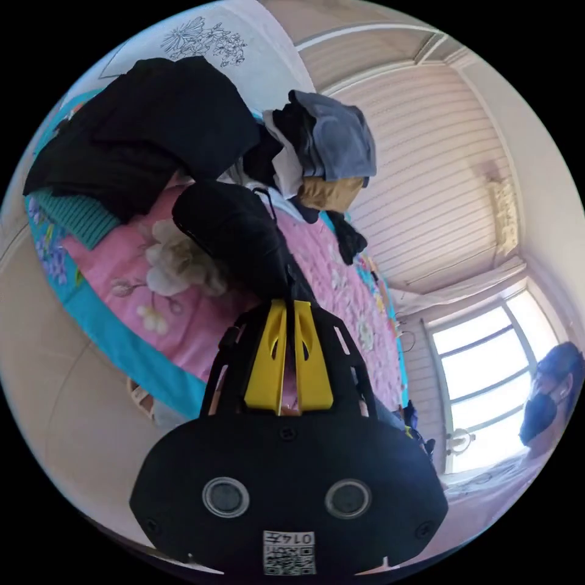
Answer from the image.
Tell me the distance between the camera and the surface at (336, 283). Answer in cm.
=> 63.7cm
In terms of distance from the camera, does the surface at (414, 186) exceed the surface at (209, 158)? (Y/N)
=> Y
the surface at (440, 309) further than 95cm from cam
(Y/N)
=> Y
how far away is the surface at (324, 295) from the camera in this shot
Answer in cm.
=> 49.8cm
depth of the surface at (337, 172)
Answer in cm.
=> 29.8cm
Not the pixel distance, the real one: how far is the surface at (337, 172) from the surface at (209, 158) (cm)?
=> 25.4cm
